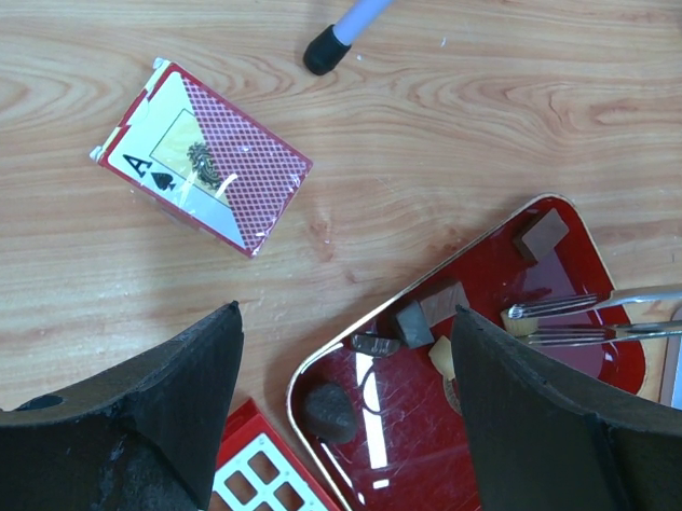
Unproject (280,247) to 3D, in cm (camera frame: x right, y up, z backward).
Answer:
(-3.6, 0.5, -27.6)

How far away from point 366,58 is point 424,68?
0.137 feet

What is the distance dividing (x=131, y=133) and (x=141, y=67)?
48mm

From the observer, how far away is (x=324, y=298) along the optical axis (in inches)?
11.12

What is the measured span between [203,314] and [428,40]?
229 mm

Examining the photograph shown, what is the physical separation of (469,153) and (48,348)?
0.908ft

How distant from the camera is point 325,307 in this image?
0.927 ft

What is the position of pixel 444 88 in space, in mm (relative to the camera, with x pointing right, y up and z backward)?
(70, 113, -314)

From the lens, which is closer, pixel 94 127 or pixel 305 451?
pixel 94 127

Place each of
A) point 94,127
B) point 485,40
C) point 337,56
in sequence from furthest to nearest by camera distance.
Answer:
point 485,40, point 337,56, point 94,127

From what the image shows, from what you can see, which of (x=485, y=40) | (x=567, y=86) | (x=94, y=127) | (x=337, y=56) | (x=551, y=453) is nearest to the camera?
(x=551, y=453)

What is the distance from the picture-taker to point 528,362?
96 mm

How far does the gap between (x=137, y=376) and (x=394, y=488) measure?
245mm

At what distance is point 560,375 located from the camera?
0.09m

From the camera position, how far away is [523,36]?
13.27 inches

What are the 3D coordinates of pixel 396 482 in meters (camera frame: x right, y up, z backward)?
(0.035, -0.142, -0.287)

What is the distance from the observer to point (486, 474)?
11.1 centimetres

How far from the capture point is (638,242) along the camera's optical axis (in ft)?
1.20

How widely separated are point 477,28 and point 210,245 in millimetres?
236

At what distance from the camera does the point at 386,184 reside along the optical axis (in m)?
0.30

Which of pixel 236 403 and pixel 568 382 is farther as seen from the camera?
pixel 236 403

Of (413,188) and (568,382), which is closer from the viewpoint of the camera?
(568,382)

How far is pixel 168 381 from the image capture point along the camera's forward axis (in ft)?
0.29
